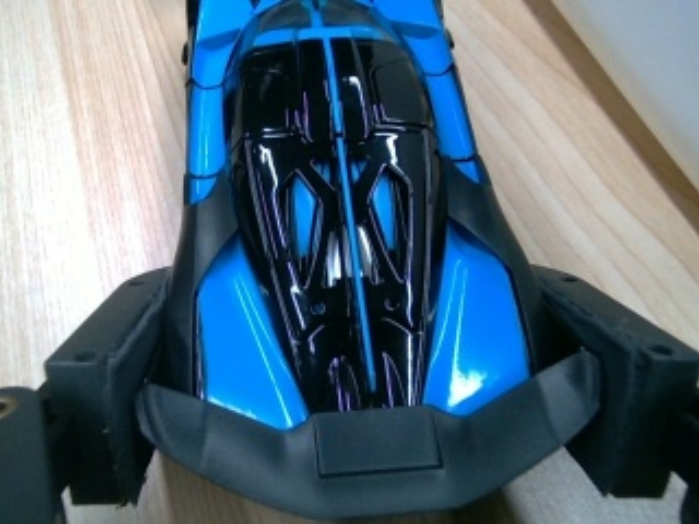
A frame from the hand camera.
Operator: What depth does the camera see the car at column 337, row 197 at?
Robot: 7.5 cm
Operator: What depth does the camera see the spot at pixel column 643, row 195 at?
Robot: 13.2 cm
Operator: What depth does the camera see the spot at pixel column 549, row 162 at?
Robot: 13.5 cm
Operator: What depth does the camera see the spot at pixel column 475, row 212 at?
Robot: 8.2 cm
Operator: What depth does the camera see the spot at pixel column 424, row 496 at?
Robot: 5.6 cm
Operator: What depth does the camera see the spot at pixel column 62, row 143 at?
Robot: 12.5 cm
